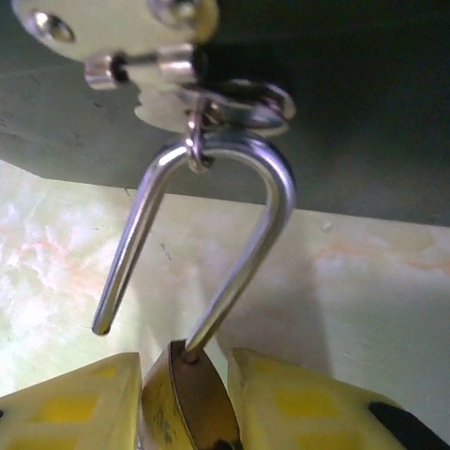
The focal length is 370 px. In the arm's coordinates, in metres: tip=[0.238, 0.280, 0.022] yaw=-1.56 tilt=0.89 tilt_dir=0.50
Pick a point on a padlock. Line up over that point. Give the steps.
Padlock: at (185, 408)
Going straight down, the gripper lands at: (184, 368)
Offset right in the image ~ 0.009 m
Offset up in the image ~ -0.007 m
Image right, in the arm's axes = (cos(yaw), sin(yaw)) = (cos(-1.56), sin(-1.56)) = (0.011, -1.000)
Image up, in the arm's axes = (-sin(yaw), cos(yaw)) = (1.000, 0.011)
Move = offset right * image right + offset up * image up = 0.009 * (0.011, -1.000) + (-0.007) * (1.000, 0.011) = (-0.007, -0.009) m
Goal = tip + move = (0.238, 0.280) + (-0.007, -0.009) = (0.231, 0.271) m
Distance to move = sqrt((-0.007)**2 + (-0.009)**2) = 0.011 m
Lined up already (within 0.02 m)? 0.011 < 0.02, so yes
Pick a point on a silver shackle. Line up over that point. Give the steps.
Silver shackle: at (262, 240)
Going straight down, the gripper lands at: (184, 368)
Offset right in the image ~ 0.033 m
Offset up in the image ~ 0.021 m
Image right, in the arm's axes = (cos(yaw), sin(yaw)) = (cos(-1.56), sin(-1.56)) = (0.011, -1.000)
Image up, in the arm's axes = (-sin(yaw), cos(yaw)) = (1.000, 0.011)
Move = offset right * image right + offset up * image up = 0.033 * (0.011, -1.000) + 0.021 * (1.000, 0.011) = (0.021, -0.033) m
Goal = tip + move = (0.238, 0.280) + (0.021, -0.033) = (0.259, 0.247) m
Distance to move = sqrt(0.021**2 + (-0.033)**2) = 0.039 m
Lined up already (within 0.02 m)? 0.039 >= 0.02, so no
